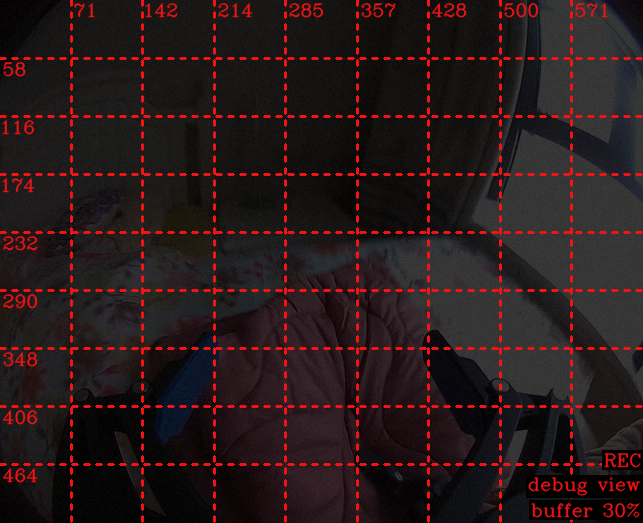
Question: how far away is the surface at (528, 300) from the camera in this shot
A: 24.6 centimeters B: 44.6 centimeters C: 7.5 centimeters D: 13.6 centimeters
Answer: B

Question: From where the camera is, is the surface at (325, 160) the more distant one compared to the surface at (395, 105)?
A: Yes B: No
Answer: A

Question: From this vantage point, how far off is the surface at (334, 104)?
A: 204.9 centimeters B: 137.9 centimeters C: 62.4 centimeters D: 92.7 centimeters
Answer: D

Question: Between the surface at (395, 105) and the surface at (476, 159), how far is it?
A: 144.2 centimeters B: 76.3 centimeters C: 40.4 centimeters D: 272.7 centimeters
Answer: C

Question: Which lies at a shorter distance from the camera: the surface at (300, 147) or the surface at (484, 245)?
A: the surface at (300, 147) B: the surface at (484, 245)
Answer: B

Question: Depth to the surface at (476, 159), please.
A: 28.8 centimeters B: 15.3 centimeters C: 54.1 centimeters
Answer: C

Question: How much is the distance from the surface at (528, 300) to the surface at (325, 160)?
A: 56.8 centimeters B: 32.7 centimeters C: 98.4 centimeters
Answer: C

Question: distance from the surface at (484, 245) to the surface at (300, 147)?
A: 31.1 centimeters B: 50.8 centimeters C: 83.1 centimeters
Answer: C

